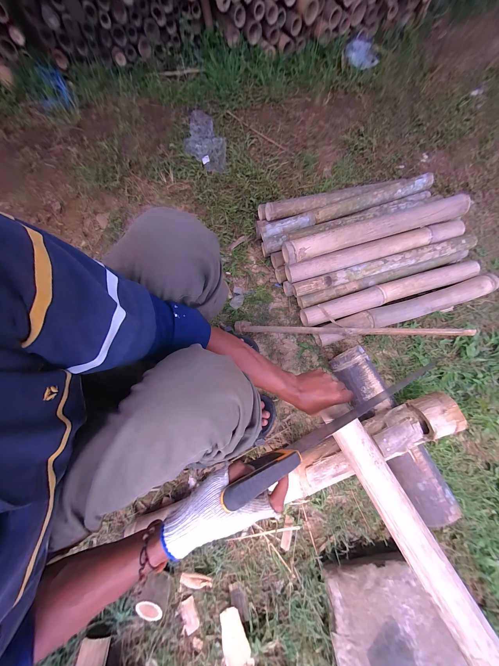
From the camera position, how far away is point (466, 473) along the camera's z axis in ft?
1.931

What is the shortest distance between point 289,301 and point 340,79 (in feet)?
4.049

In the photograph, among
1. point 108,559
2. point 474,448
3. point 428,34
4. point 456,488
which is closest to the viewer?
point 108,559

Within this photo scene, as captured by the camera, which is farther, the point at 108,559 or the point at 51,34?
the point at 51,34

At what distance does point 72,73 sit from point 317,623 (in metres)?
2.174

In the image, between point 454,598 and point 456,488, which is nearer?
point 454,598

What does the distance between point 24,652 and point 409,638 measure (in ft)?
2.090

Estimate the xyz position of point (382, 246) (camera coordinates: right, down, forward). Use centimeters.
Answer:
(41.9, -27.3, 69.3)

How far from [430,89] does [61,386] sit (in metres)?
1.926

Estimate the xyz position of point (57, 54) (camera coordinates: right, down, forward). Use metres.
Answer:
(-0.890, -1.290, 1.017)

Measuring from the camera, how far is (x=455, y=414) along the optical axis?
48.0 centimetres

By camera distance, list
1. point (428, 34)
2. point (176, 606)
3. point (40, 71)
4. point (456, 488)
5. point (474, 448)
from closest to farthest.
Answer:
point (176, 606) → point (456, 488) → point (474, 448) → point (40, 71) → point (428, 34)

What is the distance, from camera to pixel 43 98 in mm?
1016

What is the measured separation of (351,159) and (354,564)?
4.506 feet

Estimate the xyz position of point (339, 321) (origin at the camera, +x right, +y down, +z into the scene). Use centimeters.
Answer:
(28.6, -3.6, 70.0)

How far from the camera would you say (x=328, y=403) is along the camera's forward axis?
446 millimetres

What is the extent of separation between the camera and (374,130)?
996 mm

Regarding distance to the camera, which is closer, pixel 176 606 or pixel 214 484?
pixel 214 484

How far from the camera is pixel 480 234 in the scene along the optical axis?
2.785ft

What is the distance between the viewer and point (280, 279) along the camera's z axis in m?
0.754

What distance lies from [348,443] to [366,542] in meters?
0.333

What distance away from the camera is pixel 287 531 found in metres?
0.563

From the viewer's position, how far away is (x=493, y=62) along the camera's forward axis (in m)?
1.198
